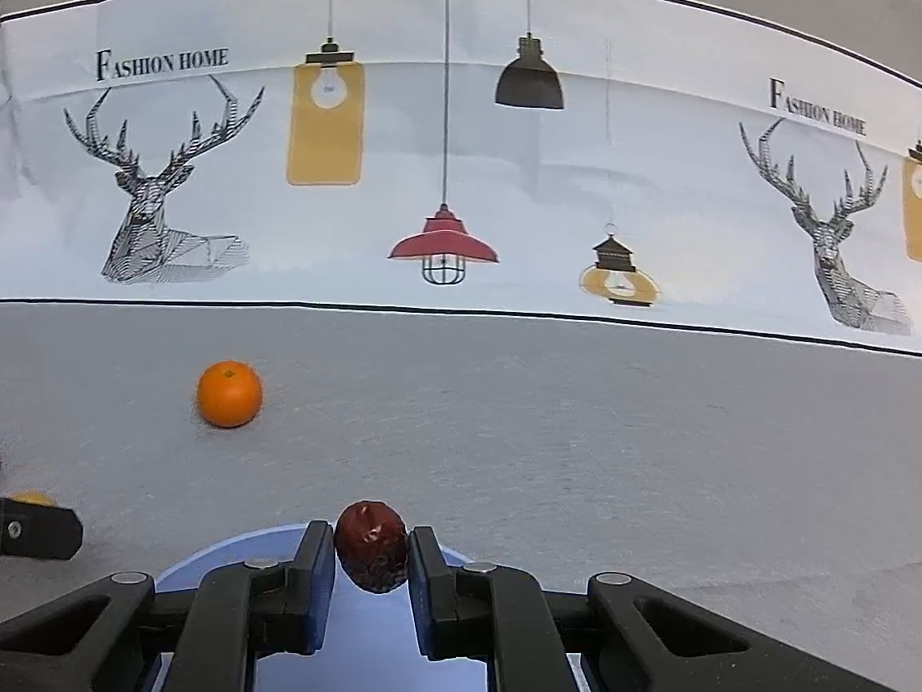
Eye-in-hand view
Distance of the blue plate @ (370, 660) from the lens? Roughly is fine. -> about 24 centimetres
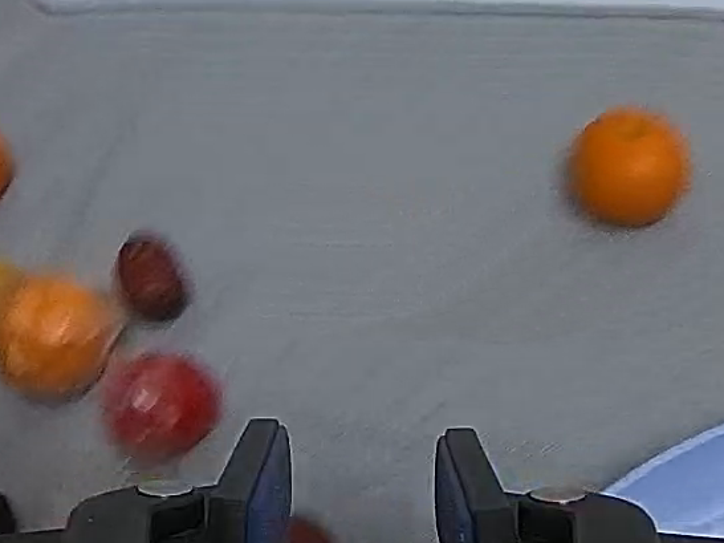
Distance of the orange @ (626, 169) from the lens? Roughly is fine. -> about 31 centimetres
